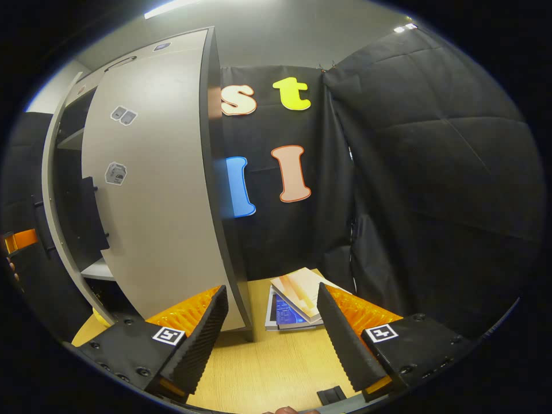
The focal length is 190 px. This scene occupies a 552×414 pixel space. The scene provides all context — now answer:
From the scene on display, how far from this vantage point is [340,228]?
910 mm

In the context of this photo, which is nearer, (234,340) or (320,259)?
(234,340)

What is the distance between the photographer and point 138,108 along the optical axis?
0.208 metres

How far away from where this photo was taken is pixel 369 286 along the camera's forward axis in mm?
744

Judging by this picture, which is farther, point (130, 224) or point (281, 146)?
point (281, 146)

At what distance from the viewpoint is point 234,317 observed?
343 mm

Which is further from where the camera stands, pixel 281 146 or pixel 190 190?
pixel 281 146

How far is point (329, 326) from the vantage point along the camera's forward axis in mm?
98

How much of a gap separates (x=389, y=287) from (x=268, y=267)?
24.02 inches

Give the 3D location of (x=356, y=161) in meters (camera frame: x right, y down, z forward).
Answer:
(0.414, -0.269, 0.857)

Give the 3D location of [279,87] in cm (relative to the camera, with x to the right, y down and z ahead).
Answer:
(2.5, -80.5, 86.5)

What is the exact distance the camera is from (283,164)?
837mm

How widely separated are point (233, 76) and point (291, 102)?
40.2 cm

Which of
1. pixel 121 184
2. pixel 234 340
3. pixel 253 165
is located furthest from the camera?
pixel 253 165

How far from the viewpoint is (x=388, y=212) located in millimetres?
684

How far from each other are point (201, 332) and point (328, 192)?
3.060ft

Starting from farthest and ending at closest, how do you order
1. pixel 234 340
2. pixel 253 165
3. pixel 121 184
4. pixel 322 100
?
pixel 322 100, pixel 253 165, pixel 234 340, pixel 121 184

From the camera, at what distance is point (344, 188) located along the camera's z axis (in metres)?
0.903

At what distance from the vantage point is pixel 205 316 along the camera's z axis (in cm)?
8.8

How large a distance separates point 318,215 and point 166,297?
2.684 feet

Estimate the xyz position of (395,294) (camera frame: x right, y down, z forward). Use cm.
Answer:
(55.1, 44.6, 60.9)

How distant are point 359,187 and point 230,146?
667 millimetres

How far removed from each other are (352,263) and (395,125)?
2.576 feet
